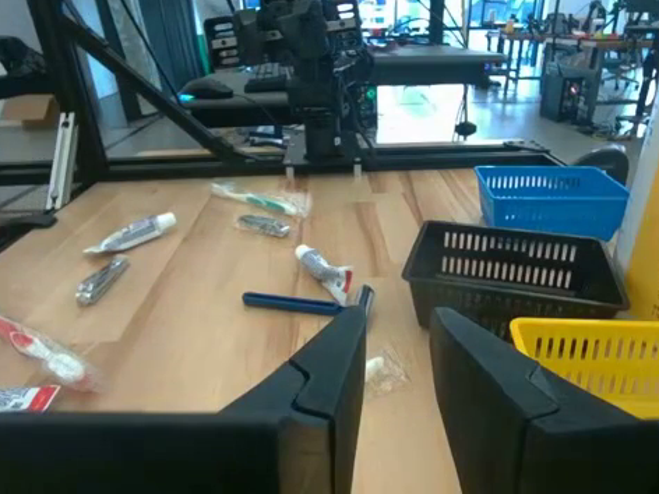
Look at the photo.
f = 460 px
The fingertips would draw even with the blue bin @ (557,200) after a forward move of 0.377 m.
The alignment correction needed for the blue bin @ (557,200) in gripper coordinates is 0.197 m right and 0.069 m down.
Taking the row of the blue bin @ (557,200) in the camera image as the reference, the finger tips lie below it.
